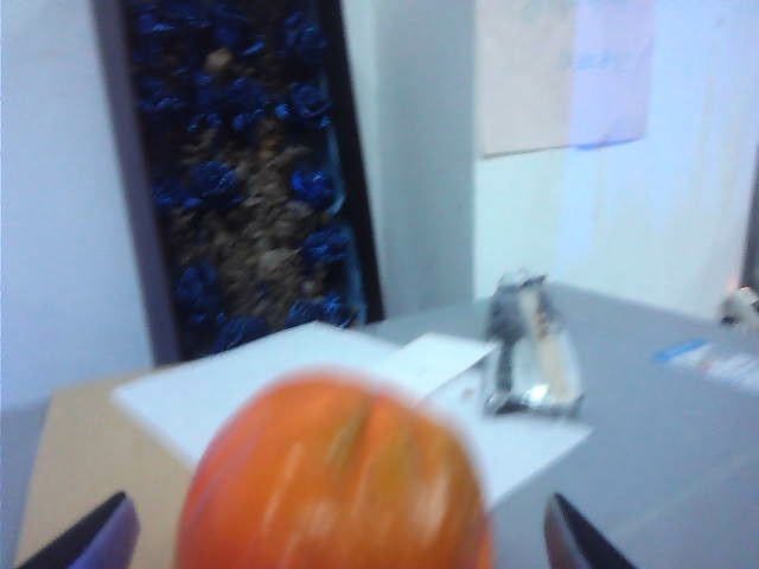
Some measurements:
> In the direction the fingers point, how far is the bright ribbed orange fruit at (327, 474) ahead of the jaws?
13 mm in the pointing direction.
